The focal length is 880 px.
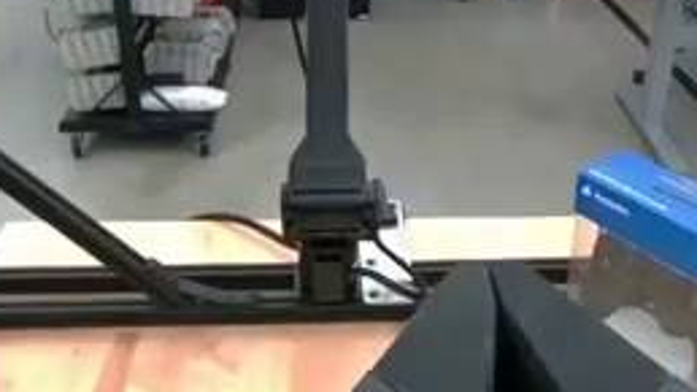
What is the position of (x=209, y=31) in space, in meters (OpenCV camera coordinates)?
(-0.481, -0.575, 3.047)

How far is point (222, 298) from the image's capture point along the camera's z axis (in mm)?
828

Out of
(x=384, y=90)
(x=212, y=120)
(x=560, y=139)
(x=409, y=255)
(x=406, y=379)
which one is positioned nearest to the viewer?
(x=406, y=379)

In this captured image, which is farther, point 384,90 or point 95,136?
point 384,90

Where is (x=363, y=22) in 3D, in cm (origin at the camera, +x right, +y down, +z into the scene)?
(7.2, -81.1, 406.8)

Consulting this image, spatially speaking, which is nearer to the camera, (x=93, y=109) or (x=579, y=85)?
(x=93, y=109)

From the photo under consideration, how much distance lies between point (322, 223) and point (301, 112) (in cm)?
237.8

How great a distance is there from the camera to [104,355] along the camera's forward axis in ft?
2.609

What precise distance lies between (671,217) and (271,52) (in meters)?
3.090

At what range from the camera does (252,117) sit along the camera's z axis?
10.095 ft

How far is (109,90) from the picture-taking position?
2883 millimetres

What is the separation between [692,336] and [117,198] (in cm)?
212.7

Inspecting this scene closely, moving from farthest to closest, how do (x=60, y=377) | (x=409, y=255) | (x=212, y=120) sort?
(x=212, y=120) → (x=409, y=255) → (x=60, y=377)

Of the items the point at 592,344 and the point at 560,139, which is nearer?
the point at 592,344

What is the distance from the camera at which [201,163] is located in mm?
2775

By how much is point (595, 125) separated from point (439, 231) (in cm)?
232.2

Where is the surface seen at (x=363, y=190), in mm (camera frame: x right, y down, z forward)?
(14, -6, 784)

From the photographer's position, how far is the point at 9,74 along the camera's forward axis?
11.131 feet

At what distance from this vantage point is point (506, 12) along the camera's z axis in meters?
4.239

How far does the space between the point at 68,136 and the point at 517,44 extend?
1.951 m

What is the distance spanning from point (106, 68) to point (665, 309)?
8.040 ft

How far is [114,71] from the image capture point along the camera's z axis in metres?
2.863

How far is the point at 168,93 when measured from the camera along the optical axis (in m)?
2.870
